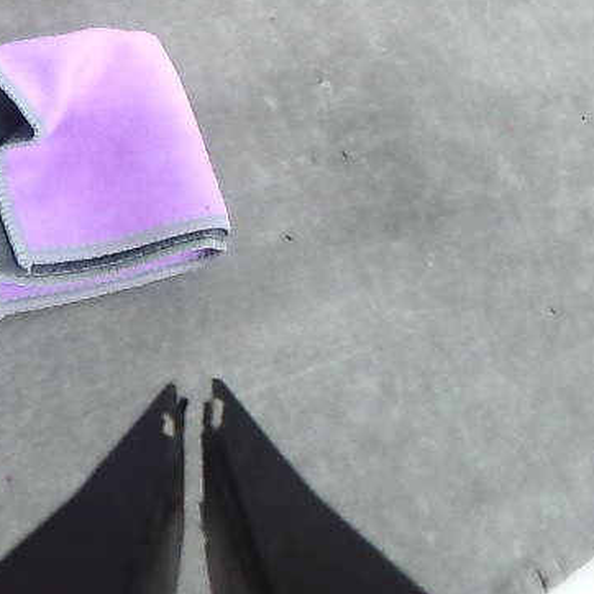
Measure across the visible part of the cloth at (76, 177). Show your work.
Actual span ~ 12.1 cm
Opposite edges: (40, 38), (106, 290)
Apparent span = sqrt((106 - 40)**2 + (290 - 38)**2) = 260 px
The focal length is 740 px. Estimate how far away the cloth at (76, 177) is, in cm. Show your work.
Depth = focal length * actual span / apparent span = 740 * 12.1 / 260 = 34.4 cm
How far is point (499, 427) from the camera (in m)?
0.418
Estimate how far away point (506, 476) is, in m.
0.406
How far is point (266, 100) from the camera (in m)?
0.433
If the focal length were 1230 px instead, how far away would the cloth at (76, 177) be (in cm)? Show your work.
Depth = focal length * actual span / apparent span = 1230 * 12.1 / 260 = 57.2 cm
